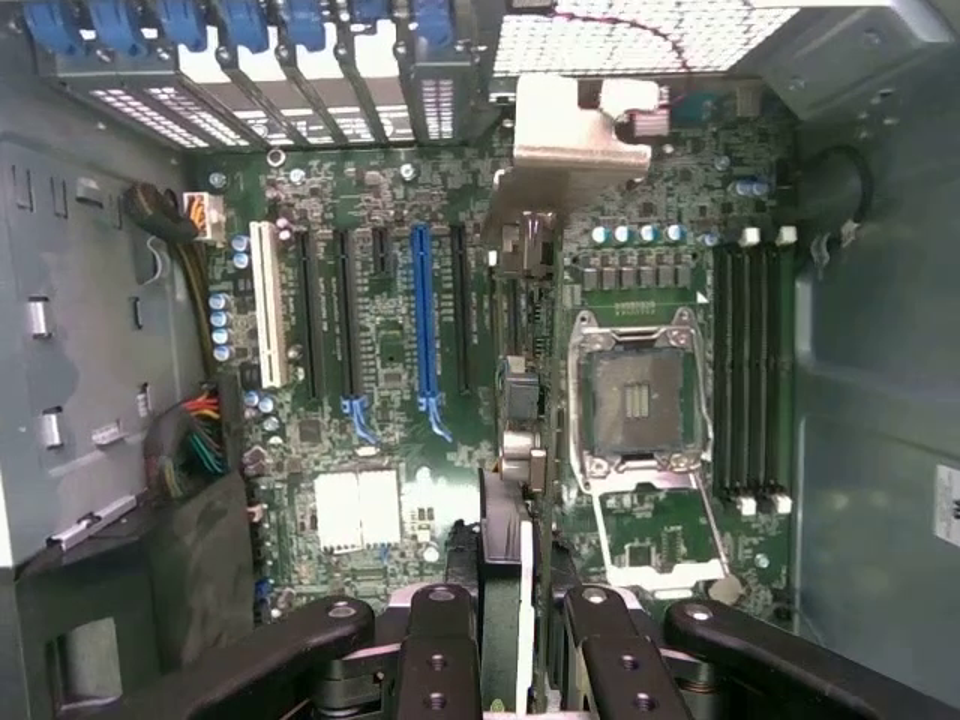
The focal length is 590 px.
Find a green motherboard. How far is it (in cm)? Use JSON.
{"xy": [362, 488], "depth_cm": 32.4}
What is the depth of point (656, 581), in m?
0.289
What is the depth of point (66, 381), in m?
0.210
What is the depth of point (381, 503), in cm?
32.4
